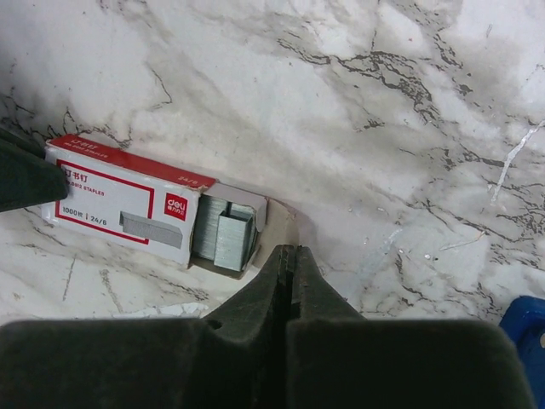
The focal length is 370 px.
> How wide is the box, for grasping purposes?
about 3.9 centimetres
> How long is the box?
about 8.3 centimetres
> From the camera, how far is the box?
about 15.4 centimetres
